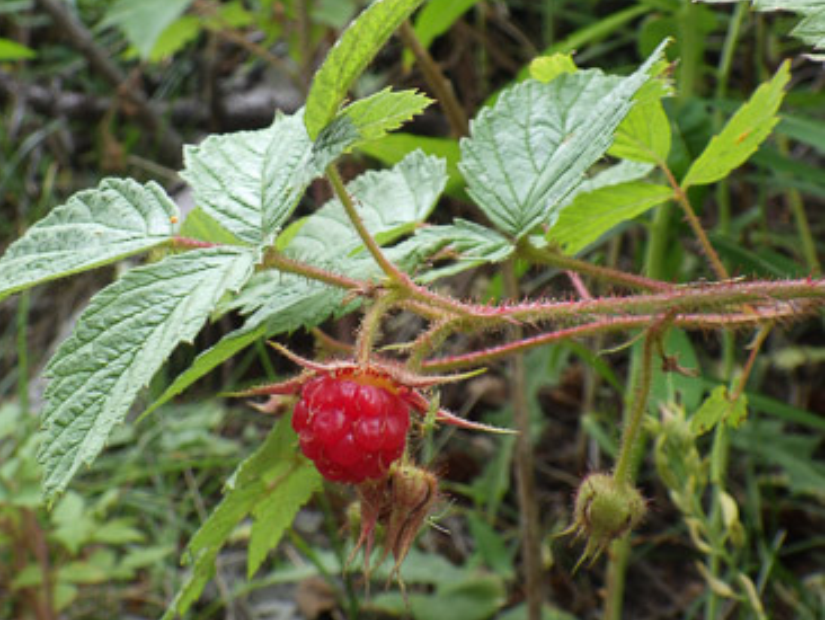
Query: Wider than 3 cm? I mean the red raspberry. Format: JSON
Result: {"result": false}
